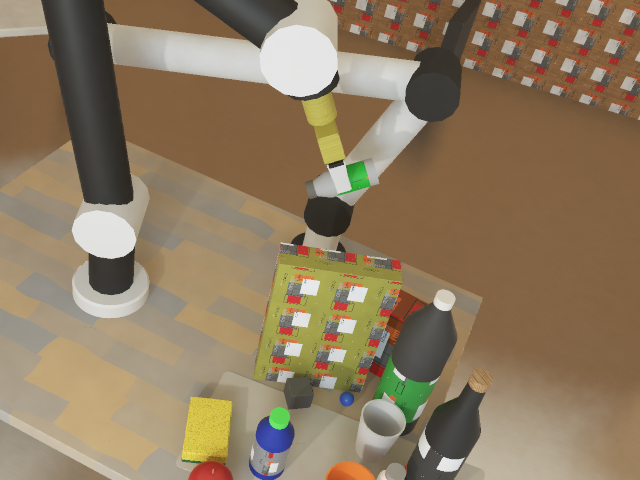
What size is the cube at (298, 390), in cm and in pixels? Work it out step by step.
Actual size ≈ 5.4 cm
Endpoints: (297, 377), (300, 408)
Size in pixels = √((300 - 297)² + (408 - 377)²) = 31 px
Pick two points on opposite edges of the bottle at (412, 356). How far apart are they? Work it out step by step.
Actual size ≈ 8.4 cm
Endpoints: (393, 348), (441, 370)
Size in pixels = √((441 - 393)² + (370 - 348)²) = 53 px
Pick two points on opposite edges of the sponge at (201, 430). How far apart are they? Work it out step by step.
Actual size ≈ 6.9 cm
Endpoints: (186, 429), (229, 433)
Size in pixels = √((229 - 186)² + (433 - 429)²) = 43 px
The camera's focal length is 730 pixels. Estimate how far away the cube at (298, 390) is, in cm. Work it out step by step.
Distance = focal length · actual size / size in pixels = 730 · 5.4 / 31 = 127.2 cm
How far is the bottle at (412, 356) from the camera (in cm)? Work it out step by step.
Distance = focal length · actual size / size in pixels = 730 · 8.4 / 53 = 115.7 cm
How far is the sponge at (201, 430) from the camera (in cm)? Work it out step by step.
Distance = focal length · actual size / size in pixels = 730 · 6.9 / 43 = 117.1 cm
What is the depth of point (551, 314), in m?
2.581
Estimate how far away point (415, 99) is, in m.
1.238
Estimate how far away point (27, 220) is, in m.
1.496
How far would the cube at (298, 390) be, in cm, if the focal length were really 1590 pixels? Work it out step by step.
Distance = focal length · actual size / size in pixels = 1590 · 5.4 / 31 = 277.0 cm
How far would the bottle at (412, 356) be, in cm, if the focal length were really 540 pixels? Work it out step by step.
Distance = focal length · actual size / size in pixels = 540 · 8.4 / 53 = 85.6 cm
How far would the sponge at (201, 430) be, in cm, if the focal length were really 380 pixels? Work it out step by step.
Distance = focal length · actual size / size in pixels = 380 · 6.9 / 43 = 61.0 cm
